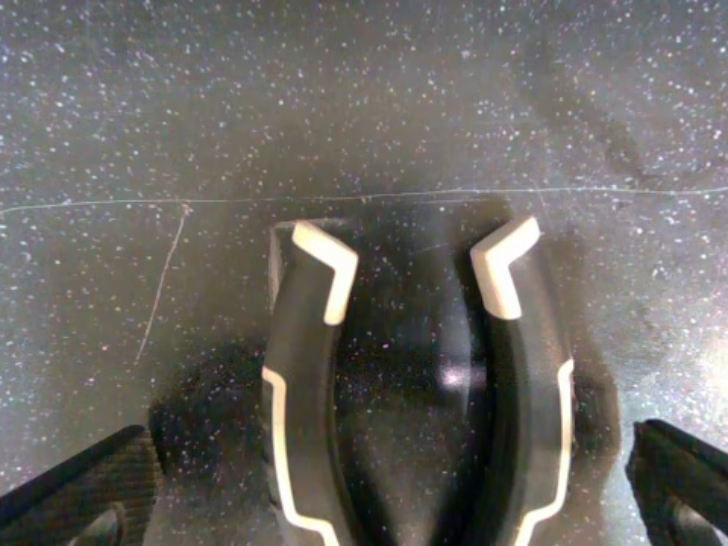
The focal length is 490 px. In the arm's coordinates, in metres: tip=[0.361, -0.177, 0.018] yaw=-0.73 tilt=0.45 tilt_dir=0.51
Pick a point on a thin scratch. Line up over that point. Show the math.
Thin scratch: at (185, 210)
Going straight down, the gripper lands at: (382, 448)
Gap right in the image ≈ -0.038 m
Gap up in the image ≈ 0.047 m
Image right, in the arm's axes = (cos(yaw), sin(yaw)) = (cos(-0.73), sin(-0.73)) = (0.745, -0.667)
Image up, in the arm's axes = (-sin(yaw), cos(yaw)) = (0.667, 0.745)
Move = gap right × image right + gap up × image up = -0.038 × (0.745, -0.667) + 0.047 × (0.667, 0.745) = (0.003, 0.060) m
Target = tip + move = (0.361, -0.177) + (0.003, 0.060) = (0.364, -0.117) m
Length of the move = √(0.003² + 0.060²) = 0.060 m
Already lined up (within 0.02 m)? 0.060 ≥ 0.02, so no
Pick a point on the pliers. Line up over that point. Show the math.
Pliers: at (525, 480)
Going straight down, the gripper lands at: (382, 448)
Gap right in the image ≈ 0.023 m
Gap up in the image ≈ -0.001 m
Image right, in the arm's axes = (cos(yaw), sin(yaw)) = (cos(-0.73), sin(-0.73)) = (0.745, -0.667)
Image up, in the arm's axes = (-sin(yaw), cos(yaw)) = (0.667, 0.745)
Move = gap right × image right + gap up × image up = 0.023 × (0.745, -0.667) + (-0.001) × (0.667, 0.745) = (0.016, -0.016) m
Target = tip + move = (0.361, -0.177) + (0.016, -0.016) = (0.377, -0.193) m
Length of the move = √(0.016² + (-0.016)²) = 0.023 m
Already lined up (within 0.02 m)? 0.023 ≥ 0.02, so no
